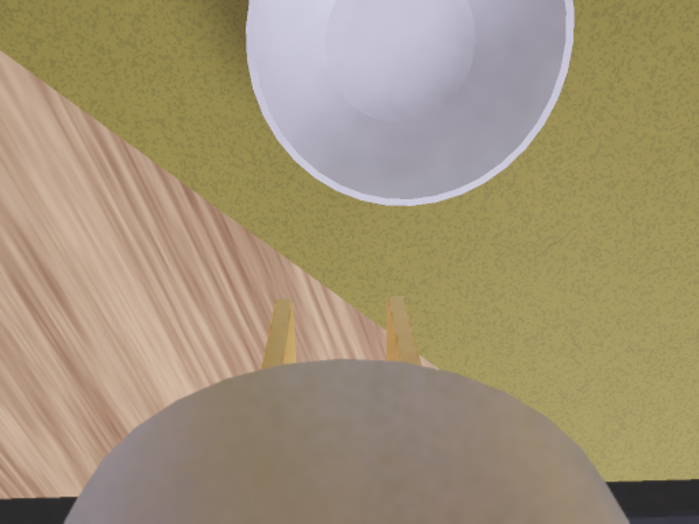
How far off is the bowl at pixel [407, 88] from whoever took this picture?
25.3 centimetres.
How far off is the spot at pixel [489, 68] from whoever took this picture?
24.5 centimetres.
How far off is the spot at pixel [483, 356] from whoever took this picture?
32.0 centimetres.
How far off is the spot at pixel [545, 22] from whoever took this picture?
22.1 centimetres.
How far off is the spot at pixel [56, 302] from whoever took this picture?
30.0 centimetres.
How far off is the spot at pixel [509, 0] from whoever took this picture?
22.9 centimetres.
